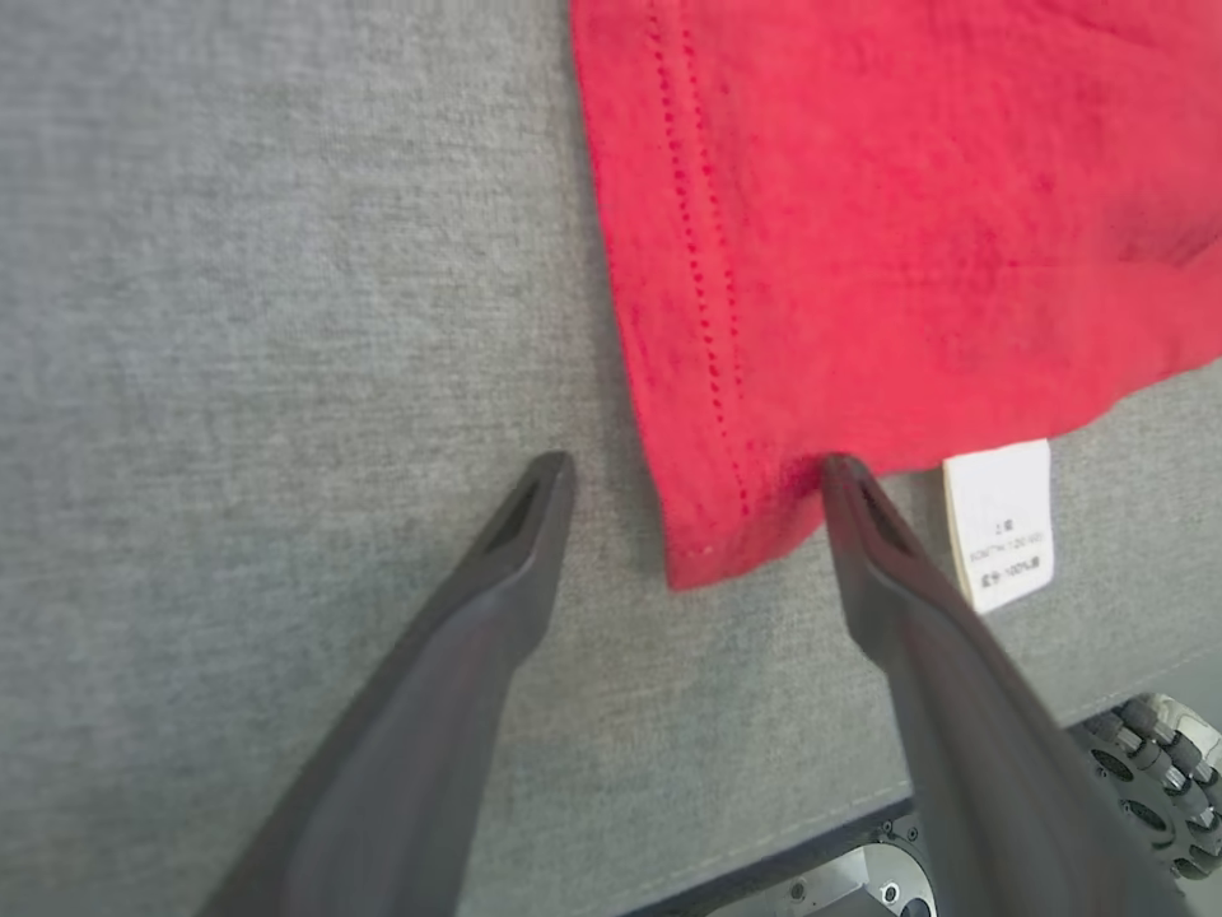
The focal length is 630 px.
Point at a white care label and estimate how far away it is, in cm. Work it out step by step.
Position in the image: (1002, 522)
Edges: (994, 450), (1012, 601)
Apparent size = sqrt((1012 - 994)**2 + (601 - 450)**2) = 152 px
Physical size ~ 3.3 cm
Distance = focal length * physical size / apparent size = 630 * 3.3 / 152 = 13.7 cm
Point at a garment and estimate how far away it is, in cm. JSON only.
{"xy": [947, 229], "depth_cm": 11.3}
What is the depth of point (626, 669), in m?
0.10
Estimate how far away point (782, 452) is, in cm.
10.3
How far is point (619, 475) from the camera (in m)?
0.10
